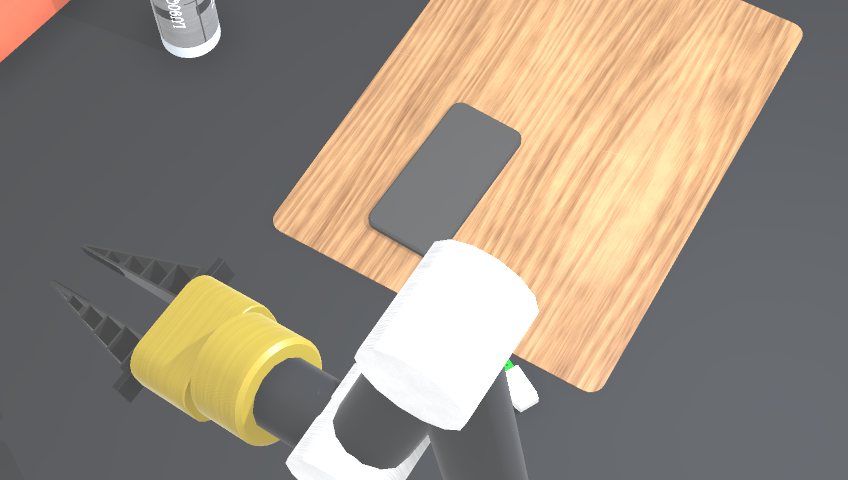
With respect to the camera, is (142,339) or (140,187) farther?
(140,187)

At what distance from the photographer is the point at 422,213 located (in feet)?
3.894

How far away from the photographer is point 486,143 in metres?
1.218

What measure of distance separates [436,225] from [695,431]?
26.5 centimetres

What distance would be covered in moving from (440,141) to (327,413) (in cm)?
43.4

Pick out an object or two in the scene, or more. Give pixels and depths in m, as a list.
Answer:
- plug (520, 388): 1.112 m

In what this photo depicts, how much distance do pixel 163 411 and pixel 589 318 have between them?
34.2 cm

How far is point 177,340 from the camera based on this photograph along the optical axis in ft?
2.983

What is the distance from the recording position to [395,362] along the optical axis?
683mm

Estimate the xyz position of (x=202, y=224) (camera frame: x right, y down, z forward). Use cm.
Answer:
(-18.3, -1.3, 119.6)

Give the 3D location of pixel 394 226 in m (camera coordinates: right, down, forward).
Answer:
(-0.024, -0.011, 1.181)

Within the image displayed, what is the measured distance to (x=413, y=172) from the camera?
3.956 feet

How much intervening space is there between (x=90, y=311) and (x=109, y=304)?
190 millimetres

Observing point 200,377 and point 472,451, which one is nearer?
point 472,451

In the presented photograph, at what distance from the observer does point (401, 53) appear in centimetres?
127.4

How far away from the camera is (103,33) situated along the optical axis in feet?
4.233

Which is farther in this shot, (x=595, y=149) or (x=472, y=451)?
(x=595, y=149)

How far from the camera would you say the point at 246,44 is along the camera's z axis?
4.207ft
